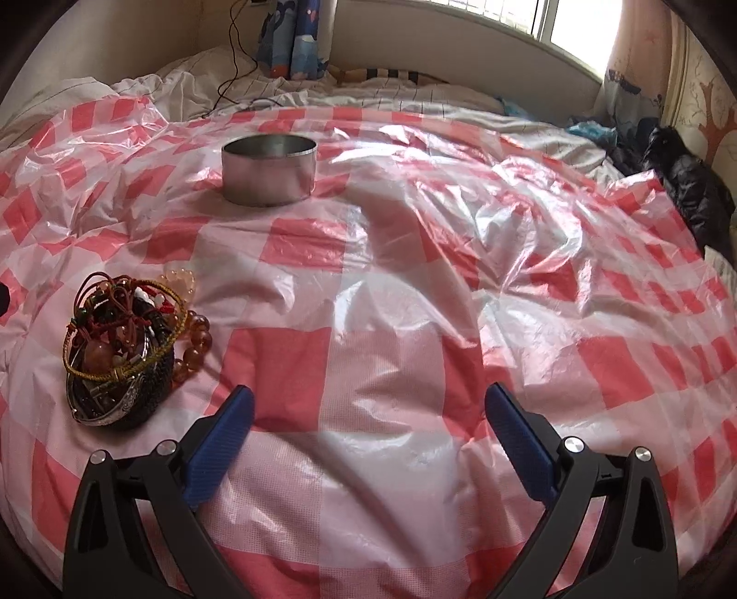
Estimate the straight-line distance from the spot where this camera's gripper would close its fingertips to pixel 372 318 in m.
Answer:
0.037

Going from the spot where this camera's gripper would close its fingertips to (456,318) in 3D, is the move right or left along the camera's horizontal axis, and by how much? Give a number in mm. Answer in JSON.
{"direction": "right", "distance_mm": 46}

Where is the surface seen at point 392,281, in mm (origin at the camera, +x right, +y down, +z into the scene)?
(14, -17, 174)

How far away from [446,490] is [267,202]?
9.91 inches

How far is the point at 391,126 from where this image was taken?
0.428 metres

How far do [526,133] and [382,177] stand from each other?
62.5 centimetres

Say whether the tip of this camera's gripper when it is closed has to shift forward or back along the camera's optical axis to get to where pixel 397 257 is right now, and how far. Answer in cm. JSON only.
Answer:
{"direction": "forward", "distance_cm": 5.8}

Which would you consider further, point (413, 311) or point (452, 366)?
point (413, 311)

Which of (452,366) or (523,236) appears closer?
(452,366)

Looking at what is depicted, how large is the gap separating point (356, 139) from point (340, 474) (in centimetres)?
44.0

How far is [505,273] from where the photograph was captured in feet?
0.688

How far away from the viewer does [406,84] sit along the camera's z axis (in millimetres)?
726

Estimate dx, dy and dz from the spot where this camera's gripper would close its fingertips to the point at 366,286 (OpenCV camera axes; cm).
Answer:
(-0.3, -5.0, 4.0)

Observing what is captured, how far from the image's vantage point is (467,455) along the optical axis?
0.336 feet

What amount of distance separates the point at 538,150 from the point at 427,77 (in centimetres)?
56.5

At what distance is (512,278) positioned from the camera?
0.681 feet

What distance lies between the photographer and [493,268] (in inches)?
8.25

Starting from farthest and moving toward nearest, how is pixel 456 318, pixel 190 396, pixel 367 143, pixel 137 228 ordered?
pixel 367 143 > pixel 137 228 > pixel 456 318 > pixel 190 396

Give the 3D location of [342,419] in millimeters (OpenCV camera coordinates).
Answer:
(-11, 44, 106)

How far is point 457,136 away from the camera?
1.453 ft

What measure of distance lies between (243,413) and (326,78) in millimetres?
1025

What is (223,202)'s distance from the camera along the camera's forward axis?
0.762 ft

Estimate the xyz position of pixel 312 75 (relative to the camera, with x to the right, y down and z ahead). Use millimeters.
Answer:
(-191, -771, 682)

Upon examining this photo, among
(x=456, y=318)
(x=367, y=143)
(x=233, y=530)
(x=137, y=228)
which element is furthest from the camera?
(x=367, y=143)

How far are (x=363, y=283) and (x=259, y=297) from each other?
6.4cm

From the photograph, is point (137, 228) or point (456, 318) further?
point (137, 228)

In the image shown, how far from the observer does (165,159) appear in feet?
0.890
